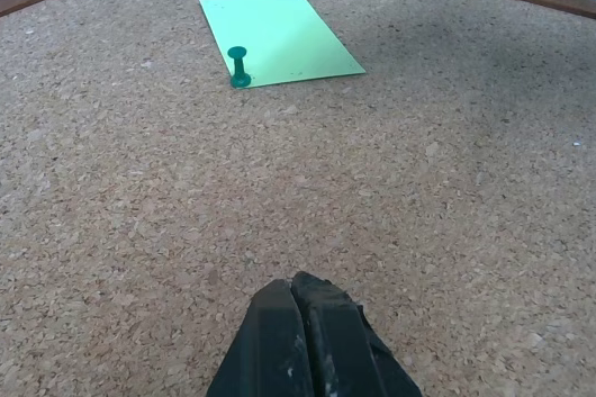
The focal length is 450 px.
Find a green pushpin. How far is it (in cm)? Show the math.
Location: (237, 68)
Opposite edges: (236, 46), (241, 86)
Apparent span = √((241 - 236)² + (86 - 46)²) = 40 px
Actual span ≈ 1.4 cm
Distance from the camera = focal length × actual span / apparent span = 450 × 1.4 / 40 = 15.8 cm
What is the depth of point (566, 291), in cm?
11.0
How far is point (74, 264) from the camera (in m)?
0.111
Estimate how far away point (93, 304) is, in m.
0.104
